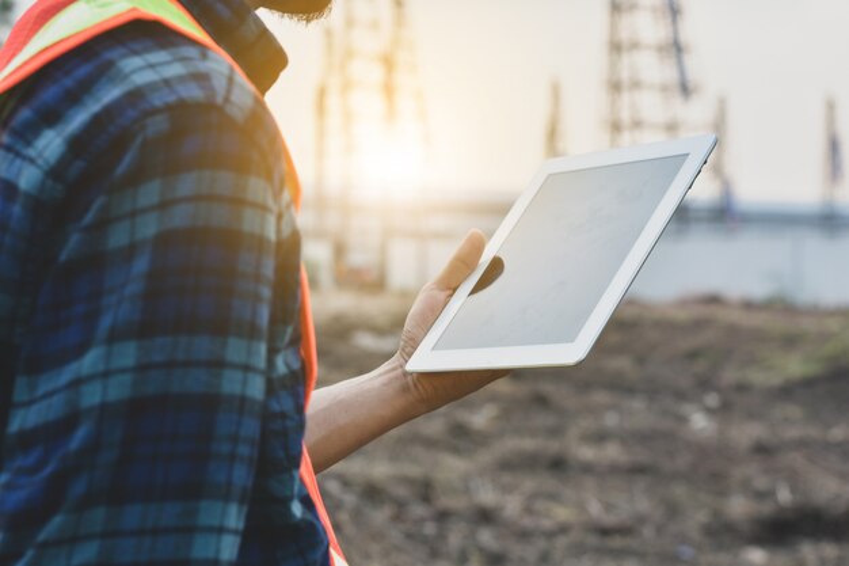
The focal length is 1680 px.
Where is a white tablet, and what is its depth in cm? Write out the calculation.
Position in the image: (562, 259)
Opposite edges: (412, 371), (711, 135)
Span in the image = √((711 − 412)² + (371 − 135)²) = 381 px
Actual span ≈ 29.8 cm
Depth = focal length × actual span / span in the image = 1680 × 29.8 / 381 = 131.4 cm
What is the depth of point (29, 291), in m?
0.984
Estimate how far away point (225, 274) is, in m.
0.982
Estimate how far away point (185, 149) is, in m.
0.976
